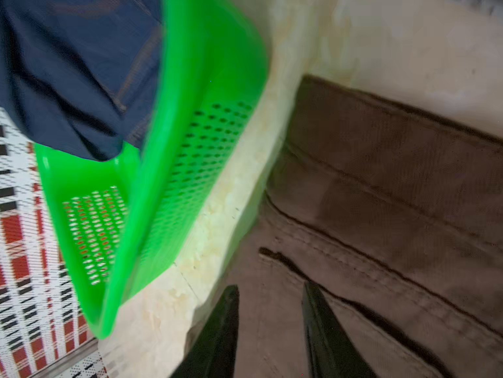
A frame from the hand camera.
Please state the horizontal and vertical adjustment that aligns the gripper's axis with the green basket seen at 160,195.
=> left 6.1 cm; up 2.5 cm
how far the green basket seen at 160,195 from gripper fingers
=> about 7.9 cm
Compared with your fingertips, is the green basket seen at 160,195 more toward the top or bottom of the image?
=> top
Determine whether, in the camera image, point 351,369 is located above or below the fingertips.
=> below
